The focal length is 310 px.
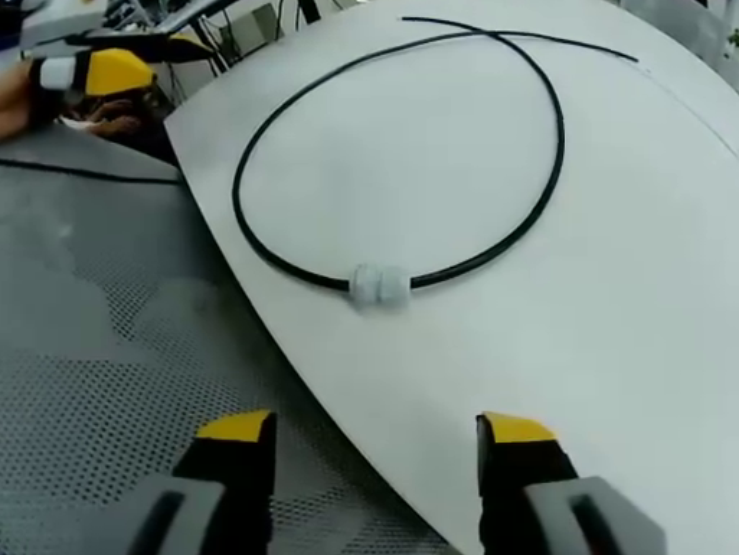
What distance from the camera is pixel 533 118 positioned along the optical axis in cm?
21.0

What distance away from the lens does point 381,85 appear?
0.264m

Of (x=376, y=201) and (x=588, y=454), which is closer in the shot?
(x=588, y=454)

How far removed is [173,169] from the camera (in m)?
0.291

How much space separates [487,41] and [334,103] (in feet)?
0.744

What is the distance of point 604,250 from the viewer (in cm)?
15.4

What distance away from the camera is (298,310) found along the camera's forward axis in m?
0.183

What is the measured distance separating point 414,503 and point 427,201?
18.3cm

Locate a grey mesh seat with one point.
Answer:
(64, 366)

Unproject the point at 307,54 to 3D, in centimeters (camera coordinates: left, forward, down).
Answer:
(9.0, 33.7, -31.5)

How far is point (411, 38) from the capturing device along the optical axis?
306 millimetres

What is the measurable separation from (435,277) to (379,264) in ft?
0.118

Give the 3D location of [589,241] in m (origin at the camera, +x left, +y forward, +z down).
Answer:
(-0.143, 0.159, -0.024)

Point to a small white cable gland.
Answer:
(381, 281)

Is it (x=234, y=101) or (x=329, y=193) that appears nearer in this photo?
(x=329, y=193)

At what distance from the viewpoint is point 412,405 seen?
0.482 ft

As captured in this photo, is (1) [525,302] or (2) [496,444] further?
(1) [525,302]

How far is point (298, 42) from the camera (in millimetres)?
368

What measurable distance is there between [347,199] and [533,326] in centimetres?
14.7
